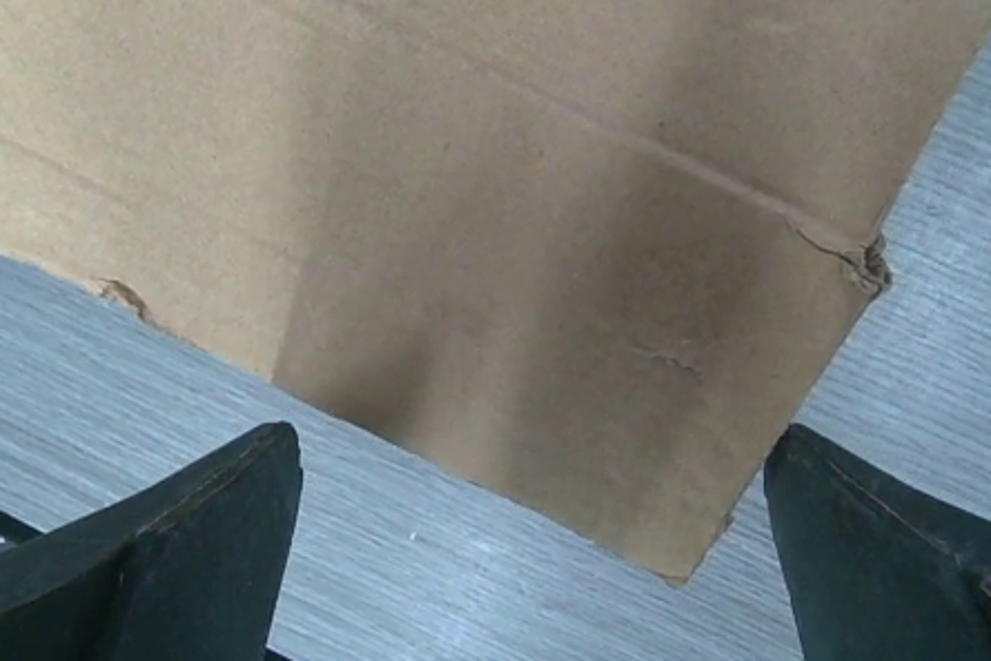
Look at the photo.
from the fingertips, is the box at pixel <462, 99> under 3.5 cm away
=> nope
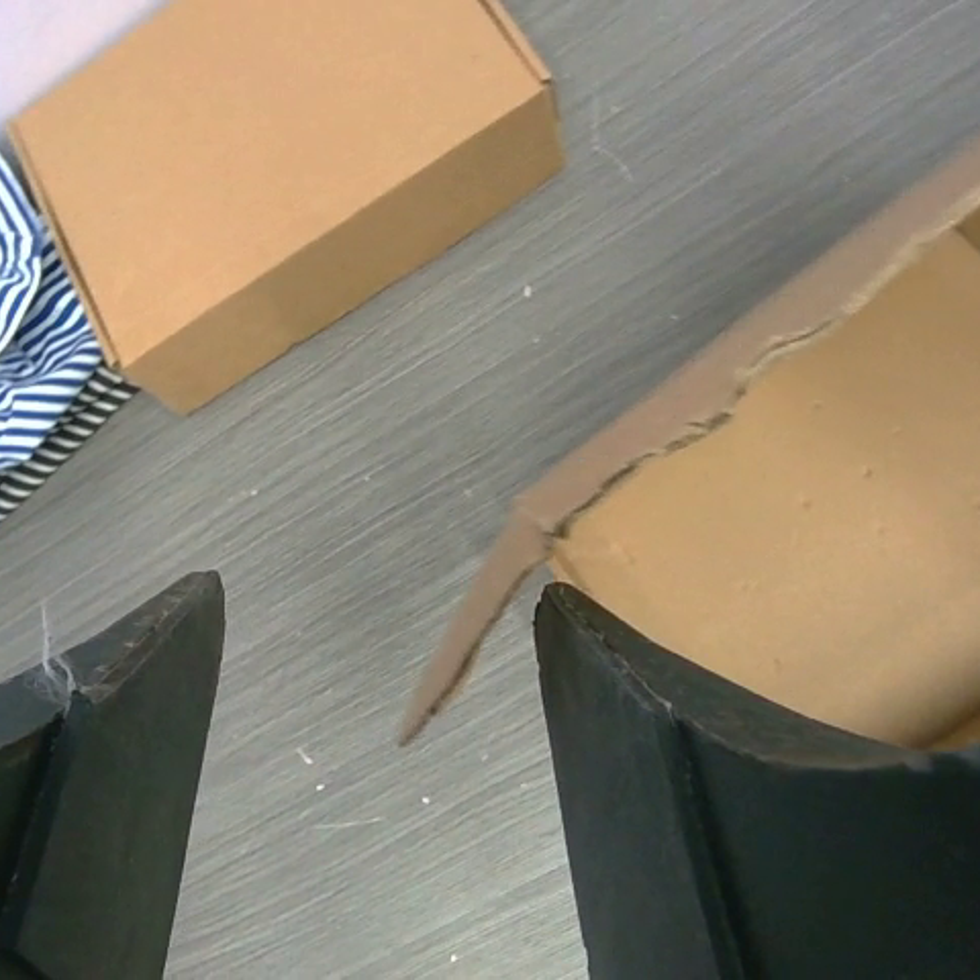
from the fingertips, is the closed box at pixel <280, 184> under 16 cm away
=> nope
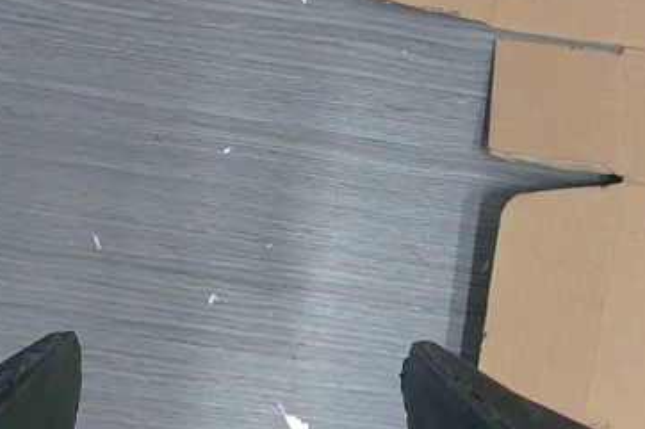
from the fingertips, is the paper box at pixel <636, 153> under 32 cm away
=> yep
